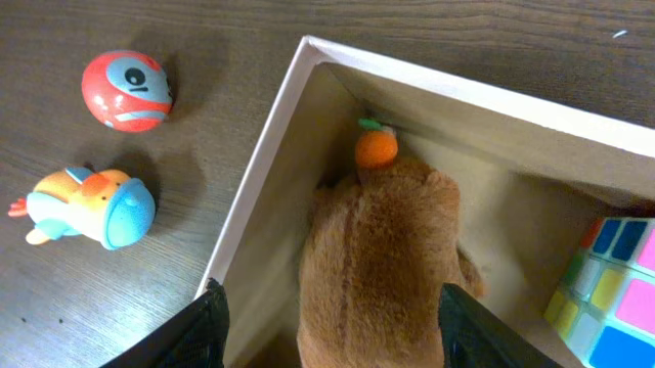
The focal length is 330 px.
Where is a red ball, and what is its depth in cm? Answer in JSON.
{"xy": [126, 88], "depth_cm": 23.0}
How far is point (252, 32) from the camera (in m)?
0.254
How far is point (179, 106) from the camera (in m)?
0.273
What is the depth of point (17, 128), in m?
0.356
